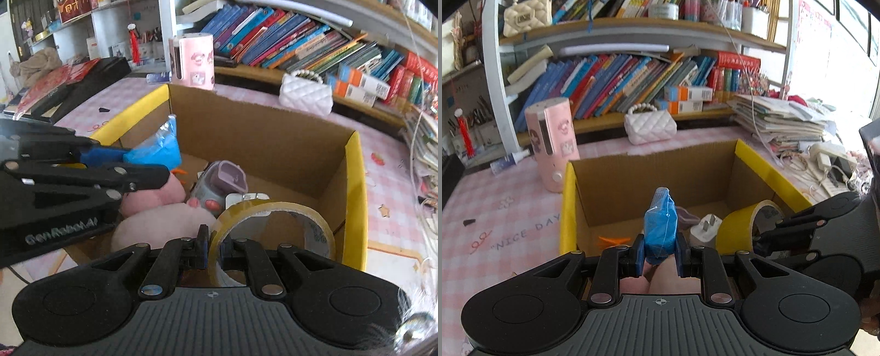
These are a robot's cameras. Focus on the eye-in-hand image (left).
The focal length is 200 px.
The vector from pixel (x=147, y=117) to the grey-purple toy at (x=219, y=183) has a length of 5 in.
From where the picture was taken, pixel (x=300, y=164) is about 9 in away.
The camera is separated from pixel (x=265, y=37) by 17 in.
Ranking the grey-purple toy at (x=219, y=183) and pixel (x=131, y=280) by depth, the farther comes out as the grey-purple toy at (x=219, y=183).
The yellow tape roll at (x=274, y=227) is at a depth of 9 in.
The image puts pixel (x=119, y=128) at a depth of 8 in.
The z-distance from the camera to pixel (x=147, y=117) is 9 in.
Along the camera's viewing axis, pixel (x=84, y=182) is 3 in out.
